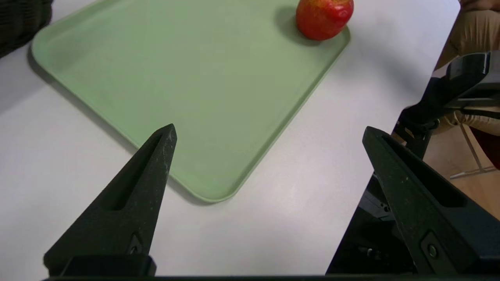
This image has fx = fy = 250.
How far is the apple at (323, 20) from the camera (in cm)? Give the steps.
Real size ≈ 7.4 cm
Edges: (296, 20), (348, 20)
Size in pixels = 348 - 296 = 52 px
Depth = focal length · real size / size in pixels = 250 · 7.4 / 52 = 35.6 cm
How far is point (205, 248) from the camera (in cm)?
25.7
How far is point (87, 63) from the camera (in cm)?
27.6
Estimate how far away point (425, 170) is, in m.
0.09
